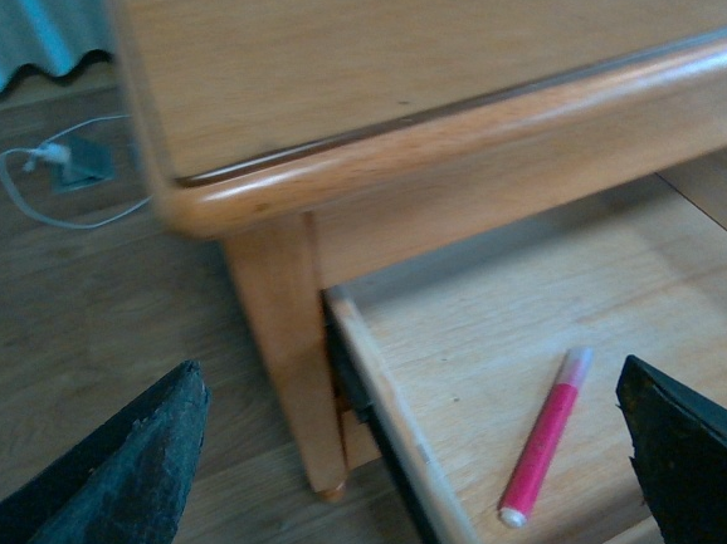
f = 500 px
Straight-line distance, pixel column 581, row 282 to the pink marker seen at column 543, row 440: 0.150 m.
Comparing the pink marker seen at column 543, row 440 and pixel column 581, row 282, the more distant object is pixel column 581, row 282.
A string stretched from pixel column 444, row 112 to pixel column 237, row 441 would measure 0.566 m.
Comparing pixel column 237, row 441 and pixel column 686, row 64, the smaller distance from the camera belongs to pixel column 686, row 64.
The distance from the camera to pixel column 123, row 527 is 0.070 m.
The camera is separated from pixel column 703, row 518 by 0.077 m.
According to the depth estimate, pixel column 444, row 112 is 0.207 m from the camera.
